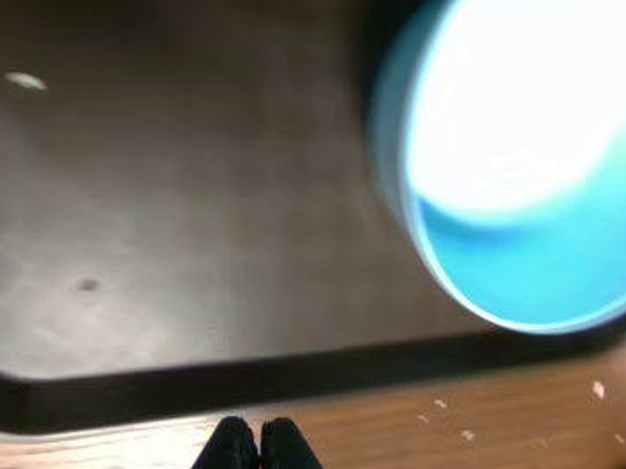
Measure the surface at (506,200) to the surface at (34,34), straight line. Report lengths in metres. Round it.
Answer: It comes to 0.17 m.
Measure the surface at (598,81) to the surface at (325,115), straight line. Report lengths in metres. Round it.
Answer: It comes to 0.10 m.
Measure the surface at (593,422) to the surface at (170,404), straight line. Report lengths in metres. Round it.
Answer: It comes to 0.21 m.
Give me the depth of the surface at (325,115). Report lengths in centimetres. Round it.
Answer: That's 19 cm.
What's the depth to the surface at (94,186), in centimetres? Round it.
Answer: Roughly 17 cm from the viewpoint.
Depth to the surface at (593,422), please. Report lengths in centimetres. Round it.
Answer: The camera is 28 cm from the surface at (593,422).
